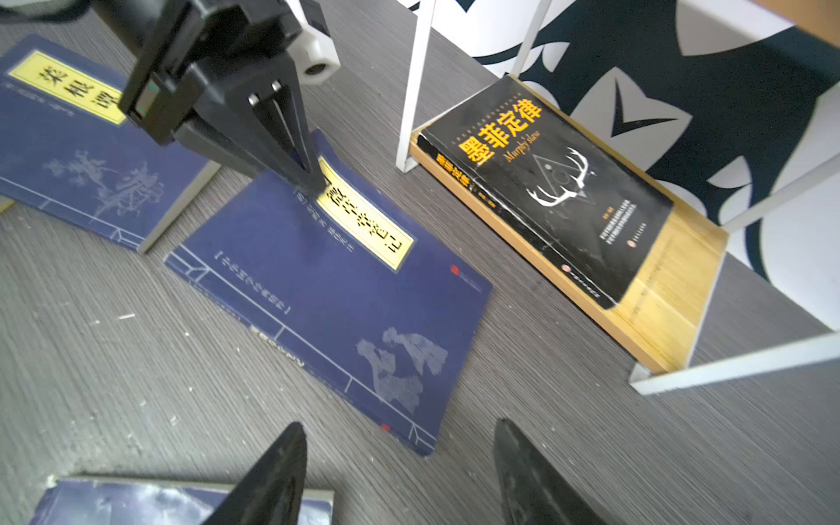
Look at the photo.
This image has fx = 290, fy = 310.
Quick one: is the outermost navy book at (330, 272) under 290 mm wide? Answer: Yep.
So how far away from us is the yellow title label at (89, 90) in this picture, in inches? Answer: Around 10.1 in.
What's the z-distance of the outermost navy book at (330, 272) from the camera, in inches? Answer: The camera is 7.7 in from the outermost navy book at (330, 272).
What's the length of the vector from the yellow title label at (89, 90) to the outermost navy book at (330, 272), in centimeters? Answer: It comes to 27.5 cm.
